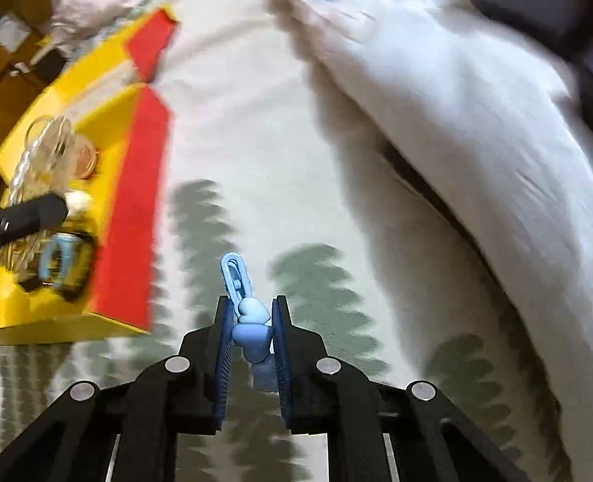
1. Which one is farther, camera-wise: the yellow box at pixel (29,308) or the small light blue hair clip at pixel (244,308)?
the yellow box
2. How far do you reckon the small light blue hair clip at pixel (244,308) is from the yellow box at pixel (29,308)?
about 35.0 cm
3. Say the depth of the spot at (262,117).
about 27.3 cm
4. Can you tell how far the spot at (356,59) is from the camera?
about 19.5 cm
